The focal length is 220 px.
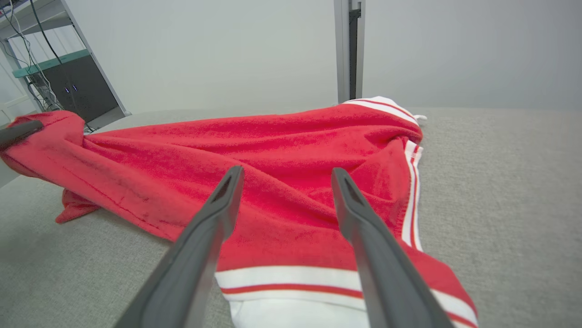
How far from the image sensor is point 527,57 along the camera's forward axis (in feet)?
1.568

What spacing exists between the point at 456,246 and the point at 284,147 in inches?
6.63

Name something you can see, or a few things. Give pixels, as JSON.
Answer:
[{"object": "garment", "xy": [273, 155]}, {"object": "white band", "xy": [291, 278]}]

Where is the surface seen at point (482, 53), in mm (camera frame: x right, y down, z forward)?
(452, -254, 507)

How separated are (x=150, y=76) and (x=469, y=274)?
1.032 m

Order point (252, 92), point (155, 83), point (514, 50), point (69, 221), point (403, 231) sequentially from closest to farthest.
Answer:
point (403, 231)
point (69, 221)
point (514, 50)
point (252, 92)
point (155, 83)

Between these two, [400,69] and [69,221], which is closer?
[69,221]

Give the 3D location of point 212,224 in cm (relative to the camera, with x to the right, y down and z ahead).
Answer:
(-2.6, 2.2, 7.6)

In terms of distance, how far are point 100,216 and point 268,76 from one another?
1.927 feet

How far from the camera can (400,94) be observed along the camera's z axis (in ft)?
2.042

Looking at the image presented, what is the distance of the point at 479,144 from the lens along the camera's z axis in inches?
9.45

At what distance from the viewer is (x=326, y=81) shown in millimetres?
665

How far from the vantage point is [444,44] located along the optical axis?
0.525m

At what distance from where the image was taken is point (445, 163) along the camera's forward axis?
0.222 meters

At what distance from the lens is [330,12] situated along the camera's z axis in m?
0.562

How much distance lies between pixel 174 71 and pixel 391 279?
929 millimetres

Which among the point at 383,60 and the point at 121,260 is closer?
the point at 121,260

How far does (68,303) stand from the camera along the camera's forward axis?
0.168 meters
